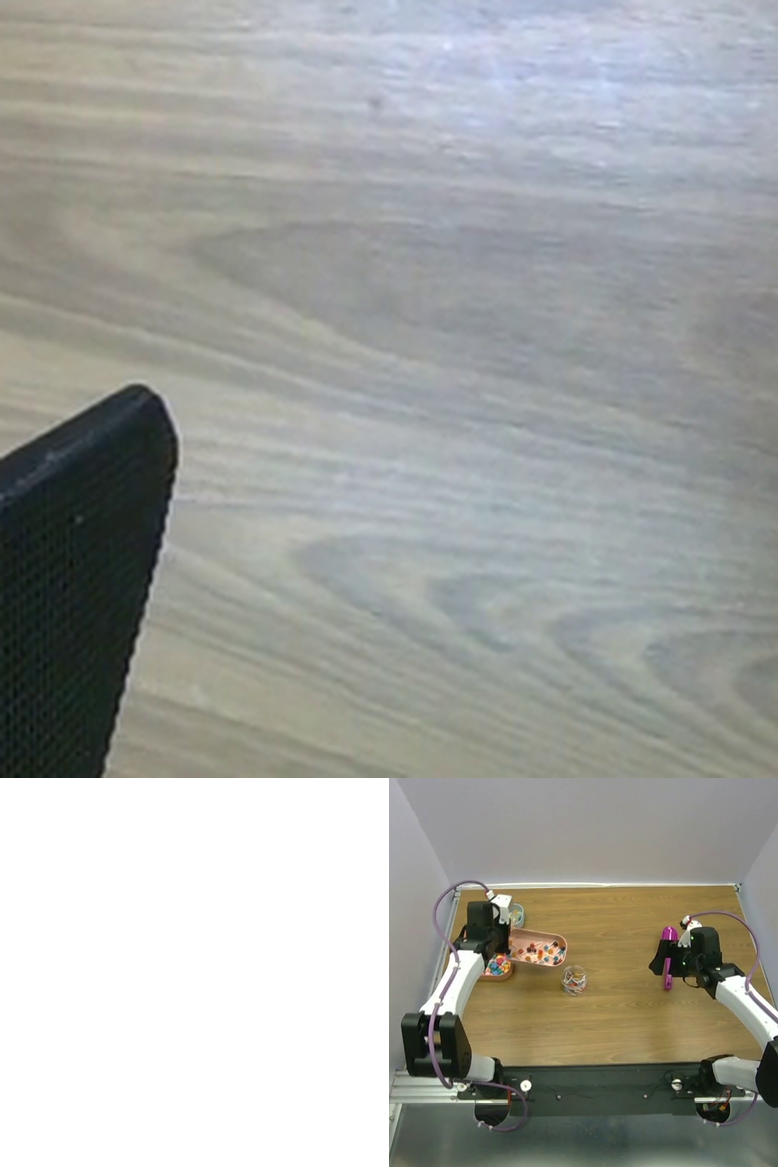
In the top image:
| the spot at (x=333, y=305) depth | 0.30 meters |
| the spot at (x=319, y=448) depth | 0.31 meters |
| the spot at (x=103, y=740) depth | 0.14 meters |
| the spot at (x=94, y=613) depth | 0.13 meters |
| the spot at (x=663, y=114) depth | 0.26 meters |
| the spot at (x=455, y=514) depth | 0.29 meters |
